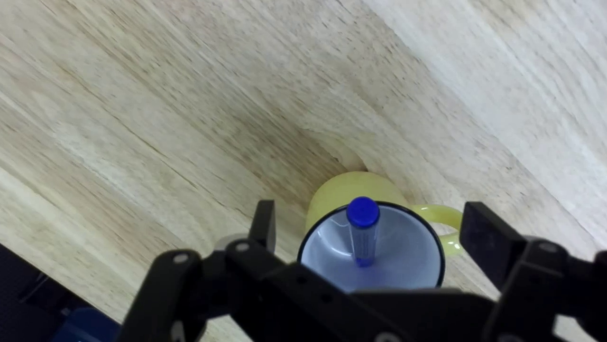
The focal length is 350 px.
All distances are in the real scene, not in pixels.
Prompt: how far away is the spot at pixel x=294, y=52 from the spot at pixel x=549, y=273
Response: 226 millimetres

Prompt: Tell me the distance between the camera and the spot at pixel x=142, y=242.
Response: 326 millimetres

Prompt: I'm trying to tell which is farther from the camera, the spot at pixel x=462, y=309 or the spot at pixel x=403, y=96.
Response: The spot at pixel x=403, y=96

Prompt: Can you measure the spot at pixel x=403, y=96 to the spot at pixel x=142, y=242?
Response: 267 millimetres

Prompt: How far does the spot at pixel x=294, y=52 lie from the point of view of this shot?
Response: 270 millimetres

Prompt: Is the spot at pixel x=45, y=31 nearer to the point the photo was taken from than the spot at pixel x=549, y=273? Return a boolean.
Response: False

